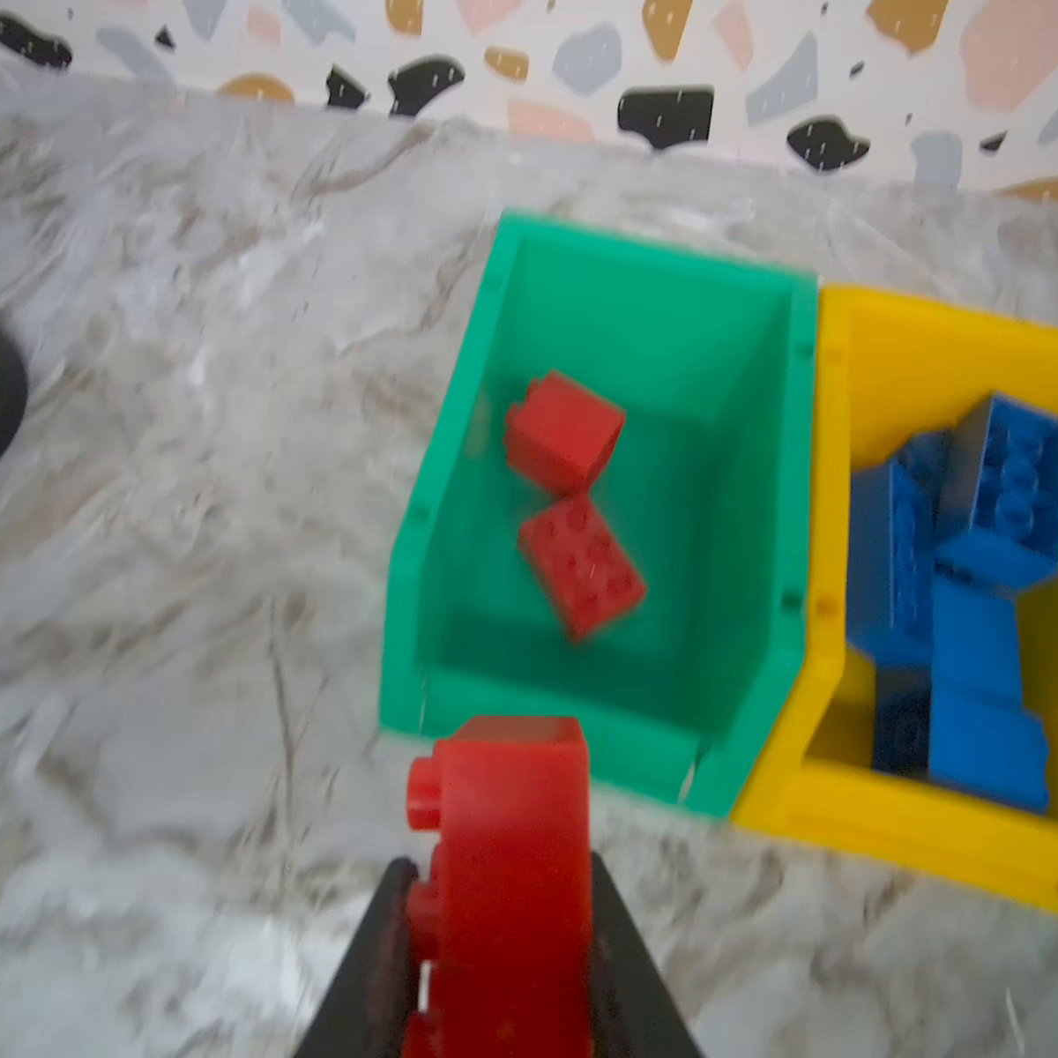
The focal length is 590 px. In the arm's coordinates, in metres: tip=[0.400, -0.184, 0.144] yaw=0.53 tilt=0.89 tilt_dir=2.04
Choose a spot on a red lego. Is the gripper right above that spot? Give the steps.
Red lego: pixel (509, 853)
Where the gripper would land: (493, 885)
Error right in the picture: about 0.001 m
Error up in the picture: about 0.005 m
Picture right, in the arm's axes = (cos(yaw), sin(yaw)) = (cos(0.53), sin(0.53)) = (0.863, 0.506)
Picture up, in the arm's axes = (-sin(yaw), cos(yaw)) = (-0.506, 0.863)
Move = error right * picture right + error up * picture up = 0.001 * (0.863, 0.506) + 0.005 * (-0.506, 0.863) = (-0.002, 0.005) m
Target = tip + move = (0.400, -0.184) + (-0.002, 0.005) = (0.398, -0.179) m
Distance to move = sqrt((-0.002)^2 + 0.005^2) = 0.005 m
Lined up (within 0.02 m)? 0.005 < 0.02, so yes
